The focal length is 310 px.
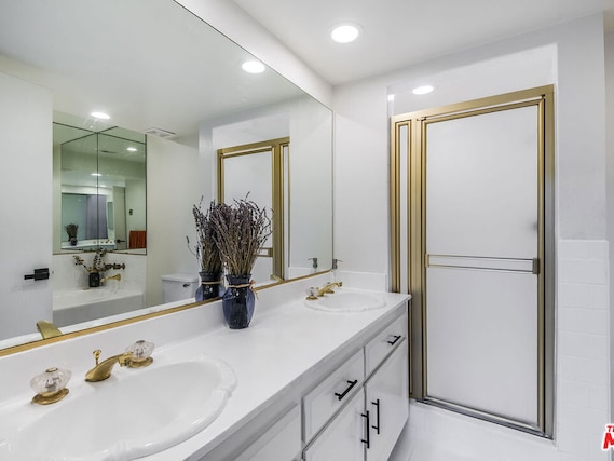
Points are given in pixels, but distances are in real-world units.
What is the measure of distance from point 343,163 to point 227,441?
1824mm

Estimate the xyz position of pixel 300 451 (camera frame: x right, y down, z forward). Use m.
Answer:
(-0.02, 0.65, 0.90)

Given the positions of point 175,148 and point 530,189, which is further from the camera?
point 530,189

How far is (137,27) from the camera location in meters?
1.10

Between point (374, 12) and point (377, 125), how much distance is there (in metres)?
0.69

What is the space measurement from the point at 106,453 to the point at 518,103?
223cm

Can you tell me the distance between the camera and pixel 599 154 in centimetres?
147

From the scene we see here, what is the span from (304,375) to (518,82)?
2165 millimetres

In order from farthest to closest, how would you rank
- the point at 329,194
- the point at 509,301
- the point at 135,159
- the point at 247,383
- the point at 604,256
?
the point at 329,194 → the point at 509,301 → the point at 604,256 → the point at 135,159 → the point at 247,383

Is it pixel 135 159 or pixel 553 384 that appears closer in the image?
pixel 135 159

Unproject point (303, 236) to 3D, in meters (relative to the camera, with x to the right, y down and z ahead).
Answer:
(-0.02, 0.04, 1.95)

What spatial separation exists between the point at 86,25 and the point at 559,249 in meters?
2.16

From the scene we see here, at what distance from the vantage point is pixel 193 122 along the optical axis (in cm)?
129

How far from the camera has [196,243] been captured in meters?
1.27

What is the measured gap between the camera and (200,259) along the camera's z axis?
1290 mm

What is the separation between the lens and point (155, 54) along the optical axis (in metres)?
1.16

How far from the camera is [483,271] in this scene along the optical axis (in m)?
1.83

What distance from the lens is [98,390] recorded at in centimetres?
80

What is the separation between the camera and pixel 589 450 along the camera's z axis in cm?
148

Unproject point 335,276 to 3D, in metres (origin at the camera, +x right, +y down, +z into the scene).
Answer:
(0.20, 0.33, 2.22)

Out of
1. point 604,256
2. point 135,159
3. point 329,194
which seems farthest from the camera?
point 329,194

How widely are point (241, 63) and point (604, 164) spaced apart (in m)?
1.80

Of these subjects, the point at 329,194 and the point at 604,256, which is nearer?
the point at 604,256
